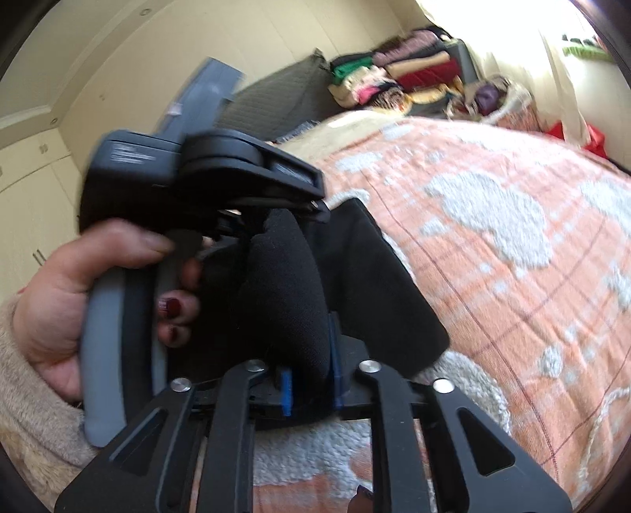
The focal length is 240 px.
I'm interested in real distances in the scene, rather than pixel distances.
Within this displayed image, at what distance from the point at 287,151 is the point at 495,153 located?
1060 millimetres

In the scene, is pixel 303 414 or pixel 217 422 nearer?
pixel 217 422

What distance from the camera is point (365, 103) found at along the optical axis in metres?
1.344

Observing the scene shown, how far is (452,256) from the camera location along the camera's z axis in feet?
0.563

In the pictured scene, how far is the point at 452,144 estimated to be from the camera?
1.108 feet

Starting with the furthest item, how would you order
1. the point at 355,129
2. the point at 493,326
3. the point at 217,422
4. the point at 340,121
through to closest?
the point at 340,121, the point at 355,129, the point at 493,326, the point at 217,422

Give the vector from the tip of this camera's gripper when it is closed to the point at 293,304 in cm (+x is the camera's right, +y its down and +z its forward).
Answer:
(-0.8, -2.1, -4.8)

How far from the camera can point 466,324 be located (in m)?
0.127

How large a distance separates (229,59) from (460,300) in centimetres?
252.3

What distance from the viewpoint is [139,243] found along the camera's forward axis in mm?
85

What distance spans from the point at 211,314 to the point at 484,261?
189mm

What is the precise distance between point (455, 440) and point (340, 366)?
4.8 centimetres

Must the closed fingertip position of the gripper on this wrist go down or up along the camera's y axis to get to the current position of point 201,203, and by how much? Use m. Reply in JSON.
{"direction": "up", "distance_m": 0.060}

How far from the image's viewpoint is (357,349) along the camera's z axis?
9.2 cm

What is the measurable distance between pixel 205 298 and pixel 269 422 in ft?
0.290

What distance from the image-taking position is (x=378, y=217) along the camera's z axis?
0.274 m

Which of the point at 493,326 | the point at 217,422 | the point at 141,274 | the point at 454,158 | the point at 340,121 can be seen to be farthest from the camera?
the point at 340,121

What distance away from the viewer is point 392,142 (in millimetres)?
494

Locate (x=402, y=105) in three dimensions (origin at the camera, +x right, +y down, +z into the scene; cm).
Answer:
(55.4, -95.5, 122.2)

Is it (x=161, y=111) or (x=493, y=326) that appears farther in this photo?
(x=161, y=111)

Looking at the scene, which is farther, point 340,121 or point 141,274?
point 340,121

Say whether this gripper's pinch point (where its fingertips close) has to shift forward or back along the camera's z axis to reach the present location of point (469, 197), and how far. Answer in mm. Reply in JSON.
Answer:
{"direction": "forward", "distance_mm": 86}

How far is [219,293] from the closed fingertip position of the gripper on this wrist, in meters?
0.054

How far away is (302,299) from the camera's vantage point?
0.273ft

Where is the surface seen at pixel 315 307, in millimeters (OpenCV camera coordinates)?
(1, 17, 85)

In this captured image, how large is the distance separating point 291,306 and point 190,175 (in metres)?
0.059

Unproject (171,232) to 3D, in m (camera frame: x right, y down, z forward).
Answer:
(-0.071, -0.013, 0.105)
